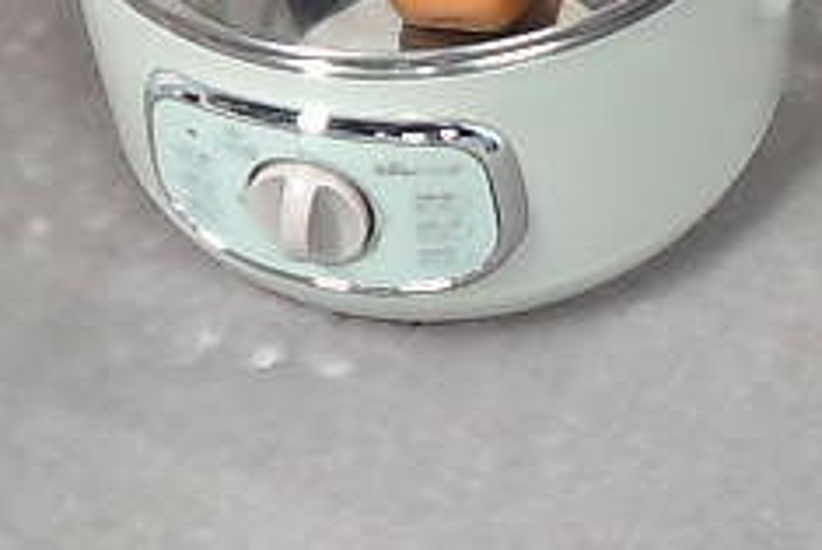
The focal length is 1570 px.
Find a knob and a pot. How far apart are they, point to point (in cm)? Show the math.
Knob: pixel (306, 204), depth ≈ 46.3 cm
Pot: pixel (383, 169), depth ≈ 45.4 cm
Offset in the image plane ≈ 2.5 cm
Depth offset = 46.3 - 45.4 = 0.9 cm
Distance = √(offset in the image plane² + depth offset²) = √(2.5² + 0.9²) = 2.7 cm
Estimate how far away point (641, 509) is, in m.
0.50
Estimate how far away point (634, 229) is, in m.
0.51
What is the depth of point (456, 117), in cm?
44.4
